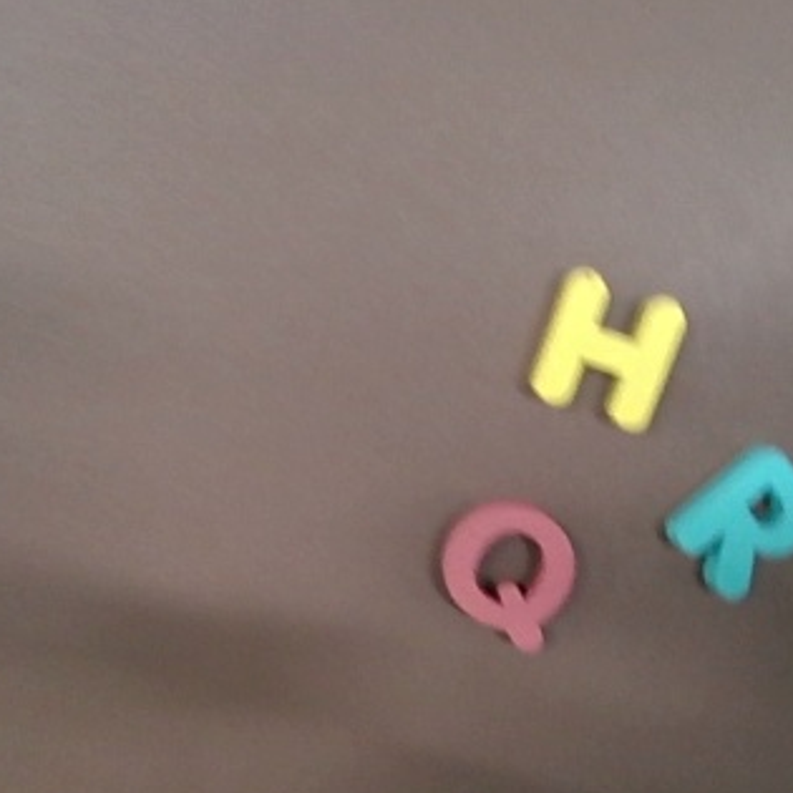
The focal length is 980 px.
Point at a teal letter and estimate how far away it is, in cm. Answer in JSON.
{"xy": [753, 509], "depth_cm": 25.2}
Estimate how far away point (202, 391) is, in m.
0.24
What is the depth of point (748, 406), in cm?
24.8
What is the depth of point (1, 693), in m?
0.26
